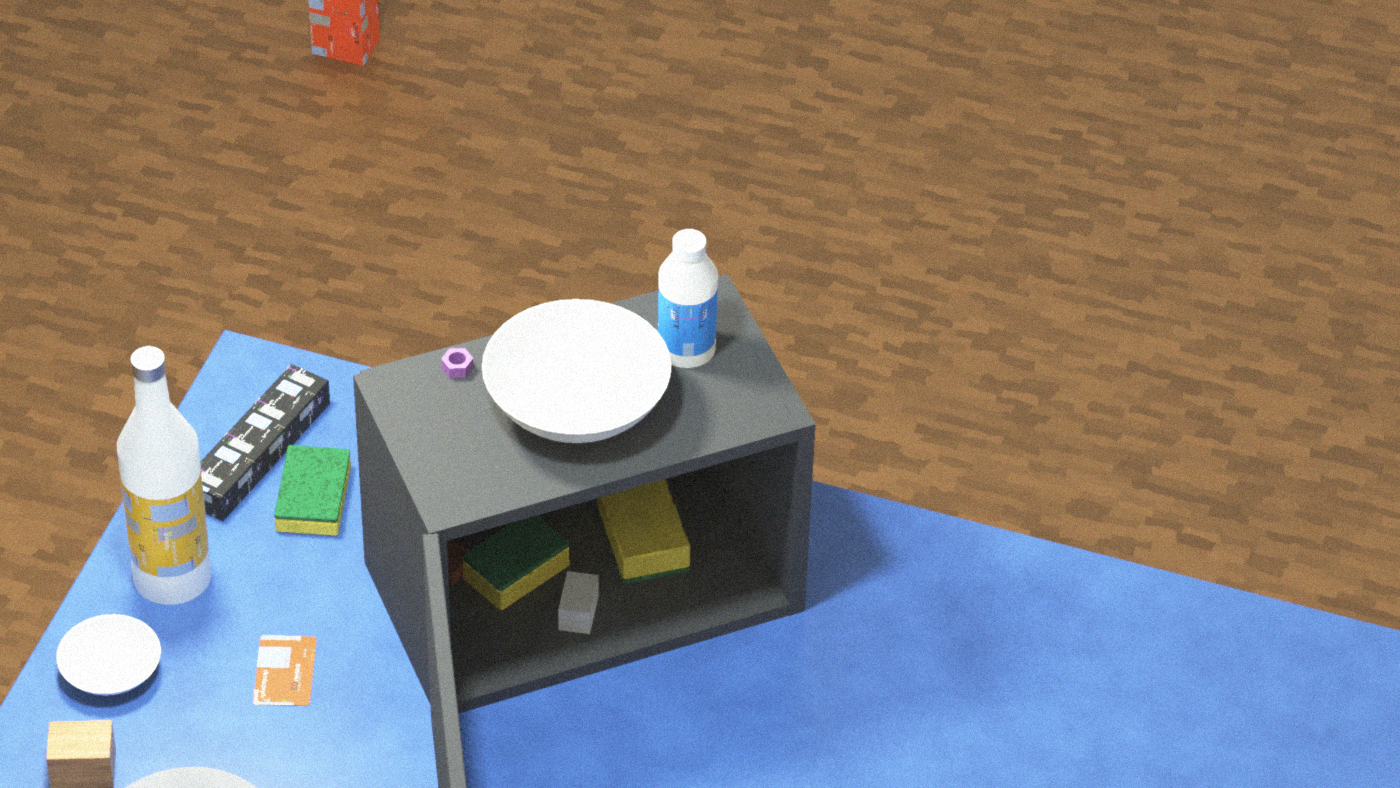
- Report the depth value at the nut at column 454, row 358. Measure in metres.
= 3.71
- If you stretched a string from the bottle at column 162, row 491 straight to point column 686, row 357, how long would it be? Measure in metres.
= 0.51
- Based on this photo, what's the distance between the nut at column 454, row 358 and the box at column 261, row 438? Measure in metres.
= 0.33
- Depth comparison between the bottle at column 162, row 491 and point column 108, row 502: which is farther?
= point column 108, row 502
